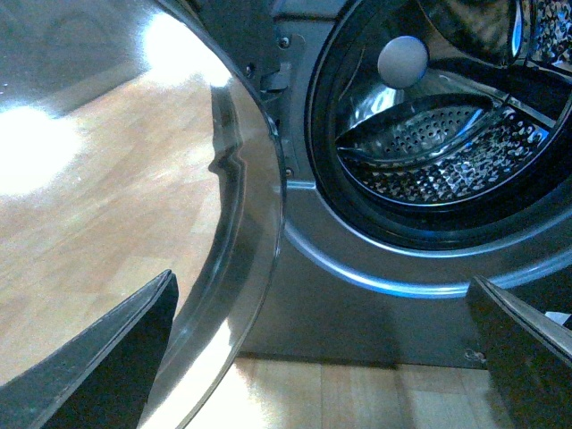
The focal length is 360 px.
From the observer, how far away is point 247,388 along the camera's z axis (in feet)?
2.011

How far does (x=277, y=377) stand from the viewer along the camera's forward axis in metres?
0.633

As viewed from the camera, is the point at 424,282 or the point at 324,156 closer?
the point at 324,156

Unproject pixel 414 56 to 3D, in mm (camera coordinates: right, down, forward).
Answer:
(267, -340, 737)

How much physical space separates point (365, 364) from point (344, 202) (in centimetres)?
35.9

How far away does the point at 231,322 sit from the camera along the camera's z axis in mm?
279

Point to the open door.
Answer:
(242, 224)

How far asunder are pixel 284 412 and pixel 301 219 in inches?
13.20

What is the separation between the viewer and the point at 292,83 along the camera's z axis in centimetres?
37.5

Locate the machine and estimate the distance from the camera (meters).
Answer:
[375,305], 0.559 meters

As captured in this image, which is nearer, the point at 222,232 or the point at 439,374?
the point at 222,232

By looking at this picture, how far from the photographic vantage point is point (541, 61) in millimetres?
685

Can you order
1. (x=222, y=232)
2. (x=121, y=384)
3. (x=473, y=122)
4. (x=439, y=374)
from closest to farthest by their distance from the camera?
(x=121, y=384)
(x=222, y=232)
(x=439, y=374)
(x=473, y=122)

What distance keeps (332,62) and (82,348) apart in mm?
363

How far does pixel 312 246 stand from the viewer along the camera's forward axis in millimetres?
495

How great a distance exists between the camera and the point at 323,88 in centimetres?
38.1

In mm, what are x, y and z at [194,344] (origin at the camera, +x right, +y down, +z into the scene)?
(-73, 100, 286)

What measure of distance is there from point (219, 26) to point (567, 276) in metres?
0.562

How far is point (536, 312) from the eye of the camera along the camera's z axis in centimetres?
8.1
